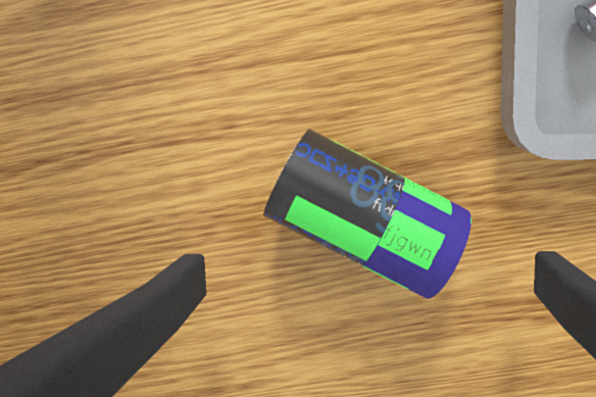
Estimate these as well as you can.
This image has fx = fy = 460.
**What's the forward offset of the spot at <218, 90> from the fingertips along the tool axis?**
27 millimetres.

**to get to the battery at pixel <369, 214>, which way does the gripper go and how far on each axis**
0 millimetres to the right, 22 millimetres up, 7 millimetres back.

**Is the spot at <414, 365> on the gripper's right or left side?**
Right.

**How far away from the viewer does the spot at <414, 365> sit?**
182 millimetres.

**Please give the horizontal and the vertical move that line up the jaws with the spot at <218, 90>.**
55 millimetres to the left, 59 millimetres up.

